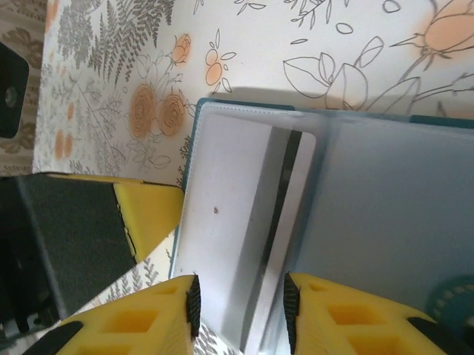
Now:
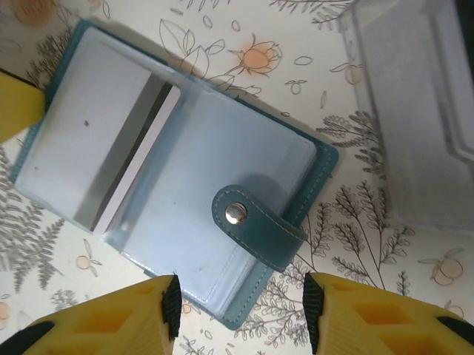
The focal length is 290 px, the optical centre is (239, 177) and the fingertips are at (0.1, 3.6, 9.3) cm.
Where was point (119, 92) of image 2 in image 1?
[242, 162]
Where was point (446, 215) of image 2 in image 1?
out of view
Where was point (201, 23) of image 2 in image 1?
[335, 35]
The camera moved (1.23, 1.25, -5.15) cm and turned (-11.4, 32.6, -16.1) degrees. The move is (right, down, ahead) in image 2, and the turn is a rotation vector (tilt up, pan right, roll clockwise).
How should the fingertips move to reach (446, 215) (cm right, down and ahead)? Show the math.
Match in image 1: out of view, so can't triangulate
Estimated depth ~ 10.2 cm
Right of the camera = (x - centre x) * depth / focal length = (446 - 239) * 10.2 / 290 = 7.3 cm
Down from the camera = (y - centre y) * depth / focal length = (215 - 177) * 10.2 / 290 = 1.3 cm
Offset = (right, down, depth) - fingertips = (7.3, 1.3, 10.2) - (0.1, 3.6, 9.3) = (7.2, -2.3, 0.9) cm
If I closed now, would that point be between the fingertips? no
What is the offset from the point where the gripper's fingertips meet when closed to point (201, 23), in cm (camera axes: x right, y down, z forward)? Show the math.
Match in image 1: (335, 35)
Lens distortion: small
Without the rotation = (335, 35) rotated by (11.4, -32.6, 16.1) degrees = (215, -22)
Shift in y = -22 - 23 = -45 px
Pixels from centre = -22 - 177 = -199 px
Depth = (focal length * move down - pixels from centre * move ahead) / shift = (290 * 1.25 - (-199) * (-5.15)) / (-45) = (362.5 - 1024.85) / (-45) = -662.35 / (-45) = 14.7 cm
Right of the camera = (x - centre x) * depth / focal length = (201 - 239) * 14.7 / 290 = -1.9 cm
Down from the camera = (y - centre y) * depth / focal length = (23 - 177) * 14.7 / 290 = -7.8 cm
Offset = (right, down, depth) - fingertips = (-1.9, -7.8, 14.7) - (0.1, 3.6, 9.3) = (-2.0, -11.4, 5.4) cm
If I closed now, would that point be between the fingertips? no
